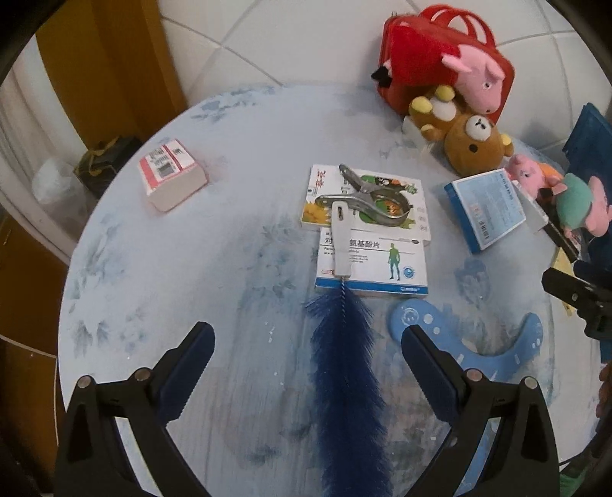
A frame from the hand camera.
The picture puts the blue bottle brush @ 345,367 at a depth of 20.5 cm.
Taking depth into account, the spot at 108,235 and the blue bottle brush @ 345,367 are 40.0 cm apart.
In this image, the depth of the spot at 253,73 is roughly 46.9 cm.
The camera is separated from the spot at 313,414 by 18.5 cm.
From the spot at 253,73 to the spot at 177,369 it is 66.9 cm.
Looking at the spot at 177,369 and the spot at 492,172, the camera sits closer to the spot at 177,369.
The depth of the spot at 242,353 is 21.4 cm.
